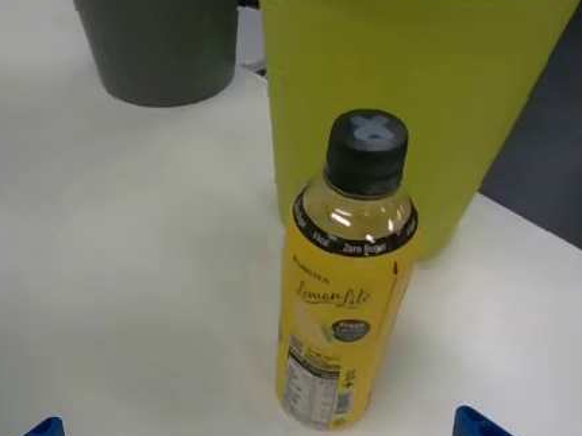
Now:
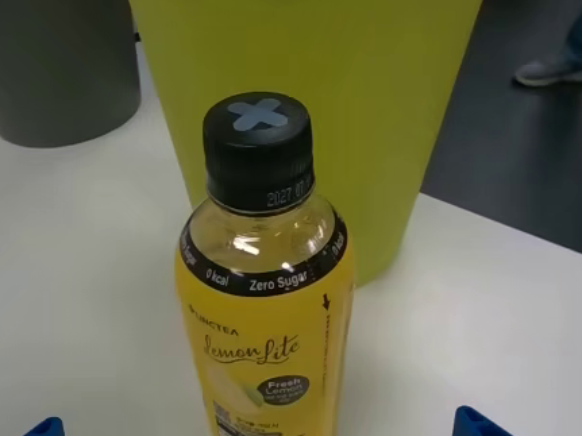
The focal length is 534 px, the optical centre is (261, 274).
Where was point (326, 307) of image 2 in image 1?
[395, 272]
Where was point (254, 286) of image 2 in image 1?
[346, 249]
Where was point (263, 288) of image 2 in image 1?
[353, 250]
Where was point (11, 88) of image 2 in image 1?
[127, 52]
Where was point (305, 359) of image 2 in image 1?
[371, 309]
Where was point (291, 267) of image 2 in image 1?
[372, 239]
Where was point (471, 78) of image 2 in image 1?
[548, 82]
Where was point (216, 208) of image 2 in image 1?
[327, 188]
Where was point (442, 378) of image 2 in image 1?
[470, 354]
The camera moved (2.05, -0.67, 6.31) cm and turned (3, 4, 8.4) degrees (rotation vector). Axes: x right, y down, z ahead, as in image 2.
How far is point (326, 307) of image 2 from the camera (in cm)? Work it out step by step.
In image 1: (395, 272)
Lens distortion: small
Without the rotation = (395, 272) rotated by (-3, -4, -8.4) degrees = (356, 283)
Shift in x = 356 - 326 = 30 px
Pixels from centre = 356 - 261 = 95 px
Depth = (focal length * move right - pixels from centre * move ahead) / shift = (534 * 2.05 - 95 * 6.31) / 30 = (1094.7 - 599.45) / 30 = 495.25 / 30 = 16.5 cm
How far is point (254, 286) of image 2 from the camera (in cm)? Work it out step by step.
In image 1: (346, 249)
Lens distortion: small
Without the rotation = (346, 249) rotated by (-3, -4, -8.4) degrees = (306, 268)
Shift in x = 306 - 254 = 52 px
Pixels from centre = 306 - 261 = 45 px
Depth = (focal length * move right - pixels from centre * move ahead) / shift = (534 * 2.05 - 45 * 6.31) / 52 = (1094.7 - 283.95) / 52 = 810.75 / 52 = 15.6 cm
